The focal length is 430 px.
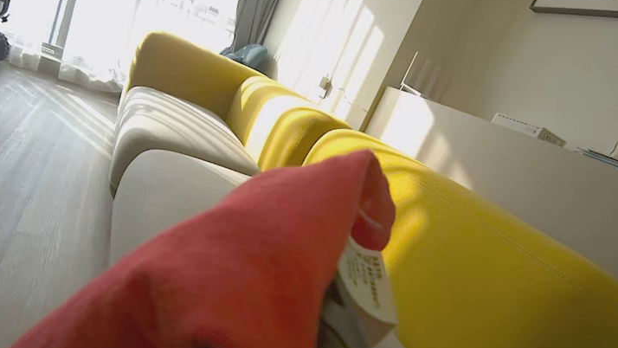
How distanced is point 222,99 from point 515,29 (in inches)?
64.47

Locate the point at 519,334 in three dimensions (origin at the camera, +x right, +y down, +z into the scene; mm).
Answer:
(357, 273, 749)

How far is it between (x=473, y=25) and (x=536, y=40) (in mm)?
371

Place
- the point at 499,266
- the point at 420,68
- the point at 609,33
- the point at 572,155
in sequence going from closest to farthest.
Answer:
the point at 499,266 < the point at 572,155 < the point at 609,33 < the point at 420,68

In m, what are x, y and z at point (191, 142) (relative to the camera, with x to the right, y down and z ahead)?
(-0.463, -0.123, 1.680)

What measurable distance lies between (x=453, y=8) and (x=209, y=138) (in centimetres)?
125.6

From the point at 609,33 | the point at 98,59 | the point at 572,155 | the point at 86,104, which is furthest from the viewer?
the point at 98,59

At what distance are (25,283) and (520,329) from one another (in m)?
1.158

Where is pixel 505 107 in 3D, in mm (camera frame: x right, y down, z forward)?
(778, -261, 1748)

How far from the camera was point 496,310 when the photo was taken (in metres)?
0.795

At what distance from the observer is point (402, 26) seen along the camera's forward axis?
6.484 feet

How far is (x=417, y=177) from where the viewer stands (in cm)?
118.2

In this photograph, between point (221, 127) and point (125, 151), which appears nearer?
point (125, 151)

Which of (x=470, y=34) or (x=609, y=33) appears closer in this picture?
(x=609, y=33)

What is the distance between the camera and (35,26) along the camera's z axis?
3.121 m

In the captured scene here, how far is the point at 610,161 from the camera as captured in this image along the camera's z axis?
1091mm

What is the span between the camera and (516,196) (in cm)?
118.2

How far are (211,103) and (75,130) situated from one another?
2.596 feet

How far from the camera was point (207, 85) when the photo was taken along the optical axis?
8.667ft

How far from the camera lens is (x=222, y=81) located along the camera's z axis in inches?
104.44

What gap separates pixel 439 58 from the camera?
6.692ft

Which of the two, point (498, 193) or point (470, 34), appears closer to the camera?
point (498, 193)

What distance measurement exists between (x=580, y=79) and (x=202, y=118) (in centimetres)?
162.4
